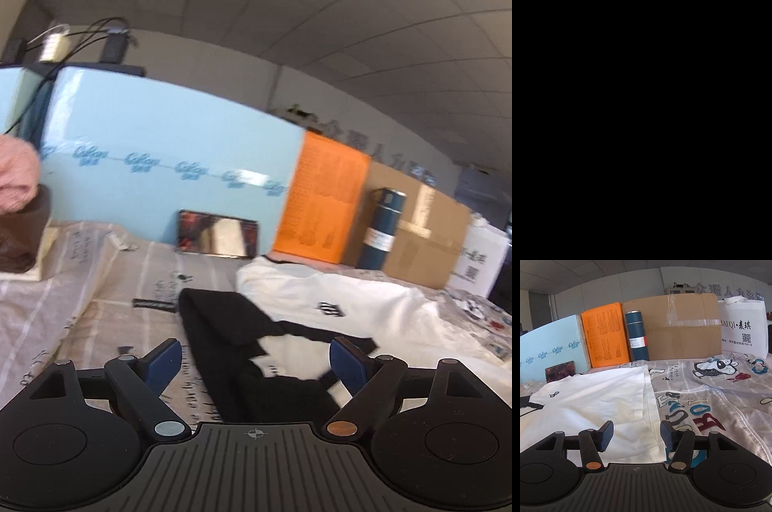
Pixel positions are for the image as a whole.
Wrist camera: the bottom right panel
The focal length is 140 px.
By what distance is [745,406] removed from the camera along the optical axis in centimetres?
20.2

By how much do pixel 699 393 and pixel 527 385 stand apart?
2.356 feet

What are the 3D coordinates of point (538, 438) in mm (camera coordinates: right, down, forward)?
(-203, 99, 206)

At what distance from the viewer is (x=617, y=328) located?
0.586 meters

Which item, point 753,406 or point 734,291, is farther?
point 734,291

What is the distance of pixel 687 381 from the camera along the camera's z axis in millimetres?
348

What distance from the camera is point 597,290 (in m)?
3.329

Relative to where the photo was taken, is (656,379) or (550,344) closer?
(656,379)

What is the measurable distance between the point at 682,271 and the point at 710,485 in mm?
4606

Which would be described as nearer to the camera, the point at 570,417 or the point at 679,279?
the point at 570,417

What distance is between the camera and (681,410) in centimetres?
23.2

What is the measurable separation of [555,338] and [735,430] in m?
0.706

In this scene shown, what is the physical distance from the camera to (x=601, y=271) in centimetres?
277.0

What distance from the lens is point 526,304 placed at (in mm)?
2126

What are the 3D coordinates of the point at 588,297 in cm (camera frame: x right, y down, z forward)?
(-159.2, -259.5, 337.6)

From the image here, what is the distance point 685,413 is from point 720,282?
15.858ft

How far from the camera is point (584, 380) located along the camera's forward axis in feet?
1.416
